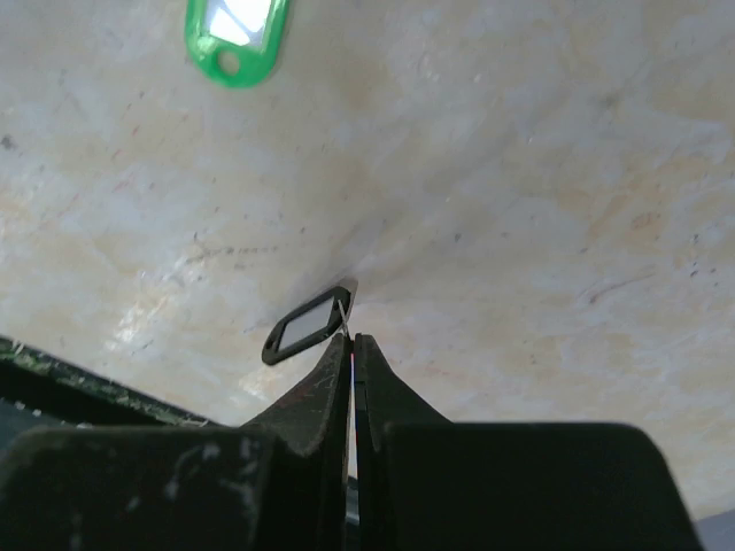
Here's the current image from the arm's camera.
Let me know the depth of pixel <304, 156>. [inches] 5.3 in.
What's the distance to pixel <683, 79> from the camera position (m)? 0.127 m.
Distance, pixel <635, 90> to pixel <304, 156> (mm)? 98 mm.
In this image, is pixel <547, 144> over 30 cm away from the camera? No.
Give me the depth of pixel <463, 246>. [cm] 16.3 cm.
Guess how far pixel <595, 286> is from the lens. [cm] 18.3 cm.
